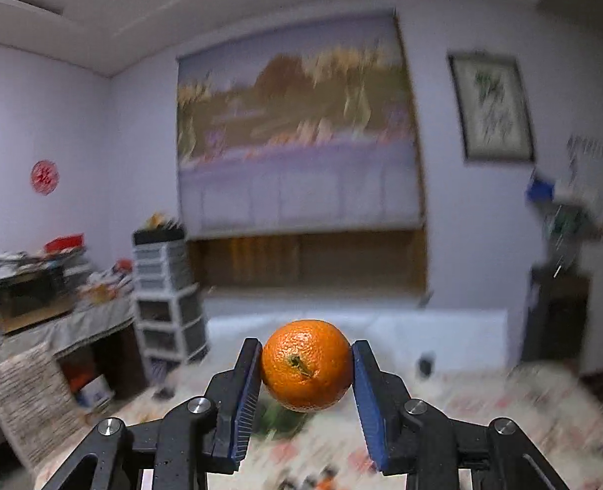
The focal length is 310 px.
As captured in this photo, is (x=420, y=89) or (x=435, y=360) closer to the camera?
(x=435, y=360)

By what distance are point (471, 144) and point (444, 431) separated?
1.84 m

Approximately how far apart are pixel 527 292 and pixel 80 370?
2.88m

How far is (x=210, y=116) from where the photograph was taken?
1.87 metres

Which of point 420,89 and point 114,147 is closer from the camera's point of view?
point 420,89

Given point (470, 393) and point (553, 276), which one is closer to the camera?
point (470, 393)

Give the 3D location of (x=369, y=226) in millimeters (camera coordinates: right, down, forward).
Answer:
(382, -109, 1696)

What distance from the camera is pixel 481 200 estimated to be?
152.8 cm

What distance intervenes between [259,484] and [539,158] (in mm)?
2073

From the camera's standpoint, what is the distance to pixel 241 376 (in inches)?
3.51

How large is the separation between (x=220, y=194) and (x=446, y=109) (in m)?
1.48

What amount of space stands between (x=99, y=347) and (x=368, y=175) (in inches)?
86.70

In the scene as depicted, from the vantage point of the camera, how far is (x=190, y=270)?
1.99m

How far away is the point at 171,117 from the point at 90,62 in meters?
1.03

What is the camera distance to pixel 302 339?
108 millimetres

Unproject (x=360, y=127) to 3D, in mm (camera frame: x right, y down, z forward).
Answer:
(336, -678, 1653)

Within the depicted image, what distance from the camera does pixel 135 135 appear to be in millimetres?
2045

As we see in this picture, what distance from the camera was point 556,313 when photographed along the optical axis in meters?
1.20

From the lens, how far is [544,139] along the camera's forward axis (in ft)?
4.50

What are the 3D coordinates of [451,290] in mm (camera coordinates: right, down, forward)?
(874, 255, 1616)

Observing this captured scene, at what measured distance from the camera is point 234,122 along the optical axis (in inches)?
71.95

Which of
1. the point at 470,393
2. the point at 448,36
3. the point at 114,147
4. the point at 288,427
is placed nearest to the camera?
the point at 288,427

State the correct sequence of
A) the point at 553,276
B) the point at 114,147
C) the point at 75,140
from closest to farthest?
the point at 553,276, the point at 75,140, the point at 114,147
